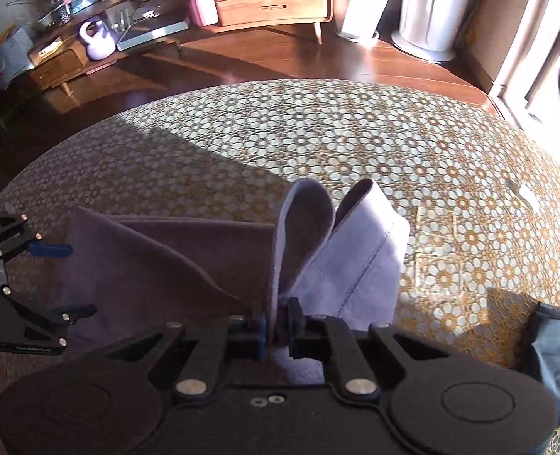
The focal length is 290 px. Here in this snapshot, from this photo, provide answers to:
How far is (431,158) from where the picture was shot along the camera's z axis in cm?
30.9

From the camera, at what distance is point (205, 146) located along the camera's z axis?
346 millimetres

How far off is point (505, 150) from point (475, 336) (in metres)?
0.269

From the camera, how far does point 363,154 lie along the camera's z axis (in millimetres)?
318

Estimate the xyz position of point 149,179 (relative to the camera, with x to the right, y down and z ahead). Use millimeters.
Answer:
(-165, -62, 333)

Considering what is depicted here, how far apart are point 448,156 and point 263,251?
9.99 inches

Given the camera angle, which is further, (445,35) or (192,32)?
(192,32)

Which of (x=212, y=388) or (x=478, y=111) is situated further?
(x=478, y=111)

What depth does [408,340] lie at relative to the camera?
0.249 ft

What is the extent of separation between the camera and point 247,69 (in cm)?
122.3

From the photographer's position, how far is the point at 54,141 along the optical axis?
4.029 ft

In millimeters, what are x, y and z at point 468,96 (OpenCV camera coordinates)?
(811, -579, 955)

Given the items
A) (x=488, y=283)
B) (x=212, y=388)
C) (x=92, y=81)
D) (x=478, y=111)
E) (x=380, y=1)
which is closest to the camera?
(x=212, y=388)

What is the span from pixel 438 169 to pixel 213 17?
4.124 ft

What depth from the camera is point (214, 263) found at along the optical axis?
0.273 m

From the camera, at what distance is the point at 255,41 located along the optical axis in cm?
135.2

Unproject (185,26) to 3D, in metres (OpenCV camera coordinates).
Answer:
(-0.513, -1.100, 1.220)

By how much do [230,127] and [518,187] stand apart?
0.391 metres

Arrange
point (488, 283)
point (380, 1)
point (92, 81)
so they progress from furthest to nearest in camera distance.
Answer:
point (92, 81)
point (380, 1)
point (488, 283)

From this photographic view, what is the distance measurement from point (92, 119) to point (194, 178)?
1.410m

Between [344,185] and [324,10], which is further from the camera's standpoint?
[324,10]

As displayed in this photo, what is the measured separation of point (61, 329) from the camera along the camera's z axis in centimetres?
20.4

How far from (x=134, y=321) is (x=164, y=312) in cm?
3.4
